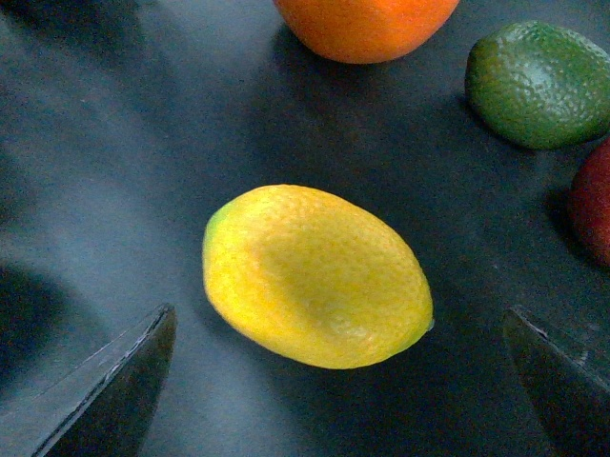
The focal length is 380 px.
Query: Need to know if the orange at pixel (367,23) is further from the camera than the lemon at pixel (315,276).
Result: yes
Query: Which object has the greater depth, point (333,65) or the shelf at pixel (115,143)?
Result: point (333,65)
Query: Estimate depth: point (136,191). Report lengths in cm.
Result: ~16.8 centimeters
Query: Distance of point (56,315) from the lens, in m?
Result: ~0.142 meters
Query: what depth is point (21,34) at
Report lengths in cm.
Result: ~18.9 centimeters
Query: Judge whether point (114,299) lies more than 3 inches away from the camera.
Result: yes
